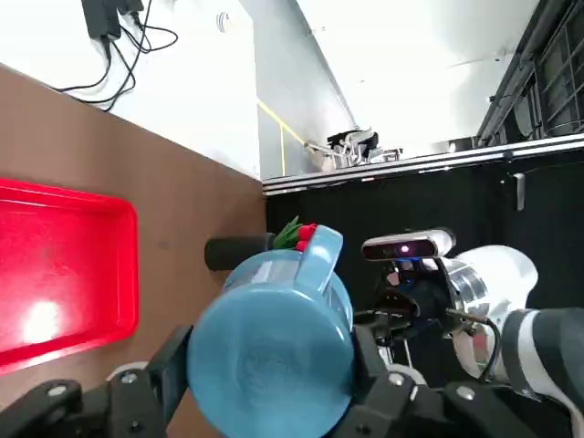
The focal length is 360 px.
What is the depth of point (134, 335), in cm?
70.9
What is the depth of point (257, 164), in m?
1.365
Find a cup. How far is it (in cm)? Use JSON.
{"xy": [271, 350], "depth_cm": 13.1}
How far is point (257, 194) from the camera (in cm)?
133.8
